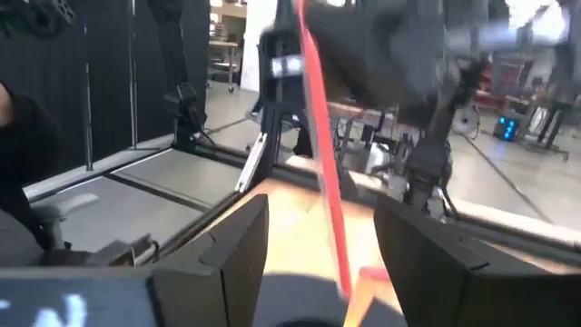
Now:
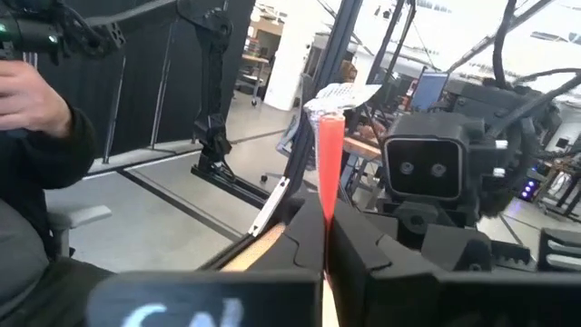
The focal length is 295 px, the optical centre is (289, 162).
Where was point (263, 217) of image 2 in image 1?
[247, 172]
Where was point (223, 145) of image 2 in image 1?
[198, 115]
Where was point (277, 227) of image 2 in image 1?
[264, 181]
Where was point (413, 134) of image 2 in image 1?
moved
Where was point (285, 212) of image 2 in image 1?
[269, 169]
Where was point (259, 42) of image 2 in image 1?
[225, 27]
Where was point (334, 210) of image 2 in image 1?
on the gripper
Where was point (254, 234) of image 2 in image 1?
[241, 190]
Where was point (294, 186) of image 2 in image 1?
[273, 144]
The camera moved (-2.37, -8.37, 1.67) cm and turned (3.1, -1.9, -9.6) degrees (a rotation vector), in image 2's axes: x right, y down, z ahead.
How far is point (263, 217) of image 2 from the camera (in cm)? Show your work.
Same point in image 1: (247, 172)
Lens distortion: small
With the camera's turn undone = (247, 172) rotated by (-3.1, 1.9, 9.6) degrees = (254, 182)
Shift in y = 182 − 217 = -35 px
Pixels from centre = 182 − 162 = 20 px
Depth = (focal length × move down − pixels from centre × move ahead) / shift = (295 × (-8.37) − 20 × 1.67) / (-35) = (-2469.15 − 33.4) / (-35) = -2502.55 / (-35) = 71.5 cm
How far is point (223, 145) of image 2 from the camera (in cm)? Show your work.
Same point in image 1: (198, 115)
Lens distortion: small
With the camera's turn undone = (198, 115) rotated by (-3.1, 1.9, 9.6) degrees = (217, 118)
Shift in y = 118 − 145 = -27 px
Pixels from centre = 118 − 162 = -44 px
Depth = (focal length × move down − pixels from centre × move ahead) / shift = (295 × (-8.37) − (-44) × 1.67) / (-27) = (-2469.15 − (-73.48)) / (-27) = -2395.67 / (-27) = 88.7 cm
